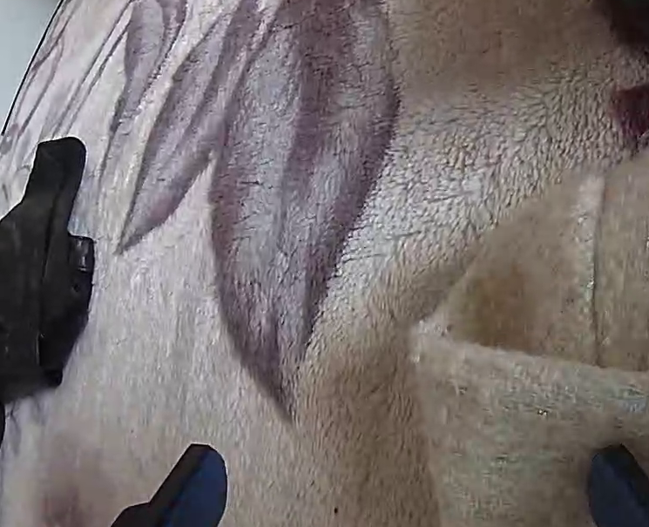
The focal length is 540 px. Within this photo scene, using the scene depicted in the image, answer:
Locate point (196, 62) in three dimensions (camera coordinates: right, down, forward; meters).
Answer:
(-0.096, -0.147, 0.365)

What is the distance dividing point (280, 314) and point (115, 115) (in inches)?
11.60

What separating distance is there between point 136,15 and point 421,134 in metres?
0.423

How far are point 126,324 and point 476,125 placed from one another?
236 mm

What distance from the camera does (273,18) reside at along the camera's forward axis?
31.5cm

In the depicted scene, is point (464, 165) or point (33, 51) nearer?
point (464, 165)

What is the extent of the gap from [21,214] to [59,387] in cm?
15.5

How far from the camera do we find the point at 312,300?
220 millimetres

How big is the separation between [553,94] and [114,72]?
0.425m

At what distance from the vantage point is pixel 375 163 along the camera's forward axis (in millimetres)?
216

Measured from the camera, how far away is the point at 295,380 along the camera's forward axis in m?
0.213

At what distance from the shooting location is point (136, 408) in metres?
0.285

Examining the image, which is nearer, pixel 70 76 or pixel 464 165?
pixel 464 165

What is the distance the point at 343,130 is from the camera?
0.236 metres

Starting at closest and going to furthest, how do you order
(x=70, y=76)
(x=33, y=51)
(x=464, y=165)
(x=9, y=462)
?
(x=464, y=165) < (x=9, y=462) < (x=70, y=76) < (x=33, y=51)

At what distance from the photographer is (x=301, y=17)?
0.963 ft

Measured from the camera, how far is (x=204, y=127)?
1.065ft

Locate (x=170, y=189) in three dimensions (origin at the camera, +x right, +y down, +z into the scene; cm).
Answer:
(-9.8, -4.7, 32.8)

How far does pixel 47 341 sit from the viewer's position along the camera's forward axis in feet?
1.145

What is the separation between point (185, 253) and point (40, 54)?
0.622 metres

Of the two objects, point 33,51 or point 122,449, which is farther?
point 33,51

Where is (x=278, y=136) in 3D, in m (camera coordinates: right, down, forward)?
(-0.024, -0.065, 0.268)

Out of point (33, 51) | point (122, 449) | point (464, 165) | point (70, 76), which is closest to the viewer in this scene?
point (464, 165)
